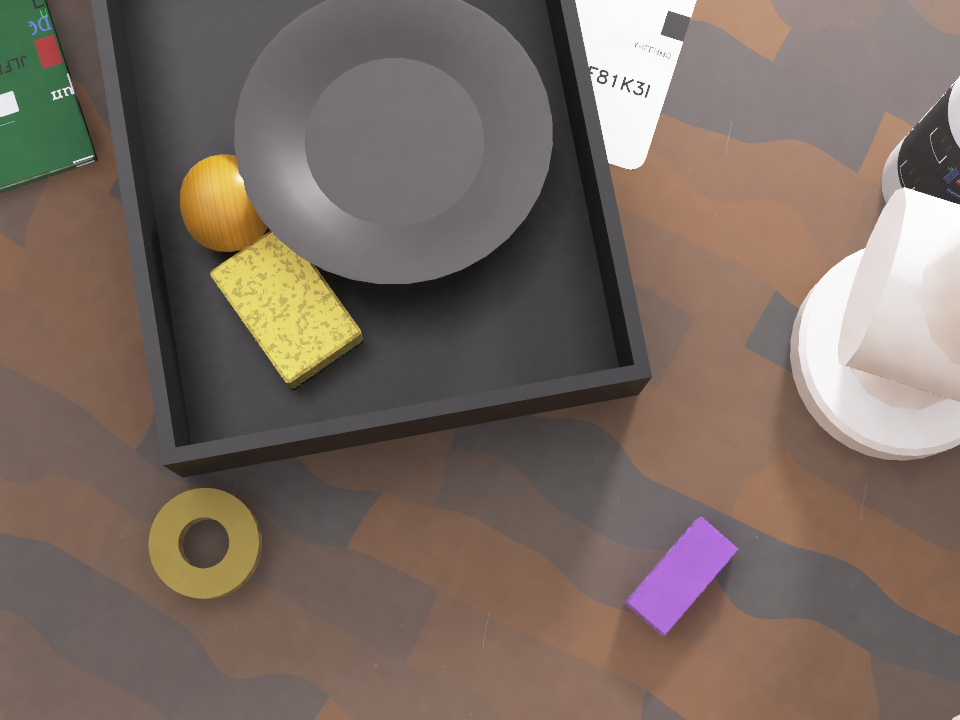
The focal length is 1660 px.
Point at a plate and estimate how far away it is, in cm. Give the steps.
Position in the image: (393, 137)
Opposite edges: (234, 142), (552, 142)
Size in the image = 552 − 234 = 318 px
Actual size ≈ 20.0 cm
Depth = focal length × actual size / size in the image = 1660 × 20.0 / 318 = 104.4 cm
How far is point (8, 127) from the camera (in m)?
1.093
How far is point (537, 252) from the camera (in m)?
1.092
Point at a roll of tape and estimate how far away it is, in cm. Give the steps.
Position in the image: (176, 529)
Opposite edges: (149, 543), (261, 543)
Size in the image = 261 − 149 = 112 px
Actual size ≈ 7.0 cm
Depth = focal length × actual size / size in the image = 1660 × 7.0 / 112 = 103.8 cm
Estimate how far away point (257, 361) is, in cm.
107.7
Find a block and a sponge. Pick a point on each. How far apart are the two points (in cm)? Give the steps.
Block: pixel (681, 576), depth ≈ 104.0 cm
Sponge: pixel (287, 309), depth ≈ 104.9 cm
Offset across the image ≈ 30.0 cm
Depth offset = 104.9 − 104.0 = 0.9 cm
Straight-line distance = √(offset across the image² + depth offset²) = √(30.0² + 0.9²) = 30.0 cm
